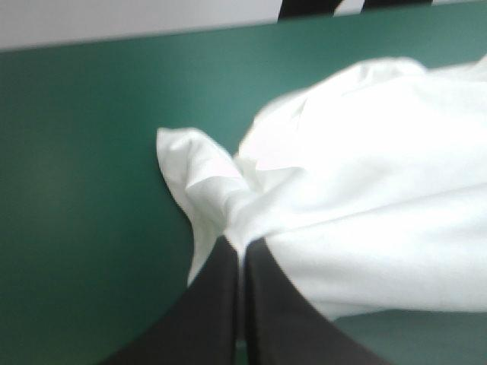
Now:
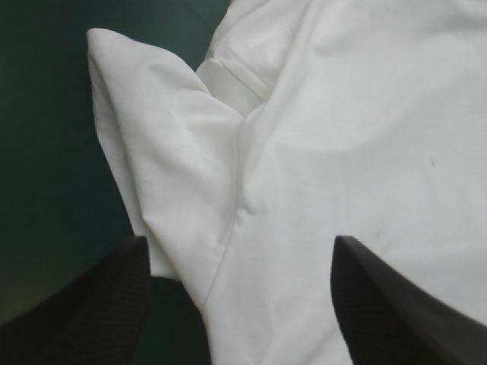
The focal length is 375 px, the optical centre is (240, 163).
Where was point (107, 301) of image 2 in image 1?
on the gripper
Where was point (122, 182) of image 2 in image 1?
out of view
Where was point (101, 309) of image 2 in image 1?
on the gripper
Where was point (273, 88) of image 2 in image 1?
hidden
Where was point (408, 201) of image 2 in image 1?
out of view
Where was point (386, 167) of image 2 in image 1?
out of view
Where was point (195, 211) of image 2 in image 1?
out of view
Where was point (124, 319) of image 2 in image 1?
on the gripper
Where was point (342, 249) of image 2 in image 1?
on the gripper
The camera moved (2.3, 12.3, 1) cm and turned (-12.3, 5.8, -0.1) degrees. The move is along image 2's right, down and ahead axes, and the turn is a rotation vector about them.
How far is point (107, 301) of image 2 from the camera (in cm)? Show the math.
Match in image 1: it moves with the camera, so can't triangulate
Depth by eye: about 8.5 cm
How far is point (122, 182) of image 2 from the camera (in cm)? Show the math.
Match in image 1: out of view, so can't triangulate
Depth by eye: about 25.7 cm
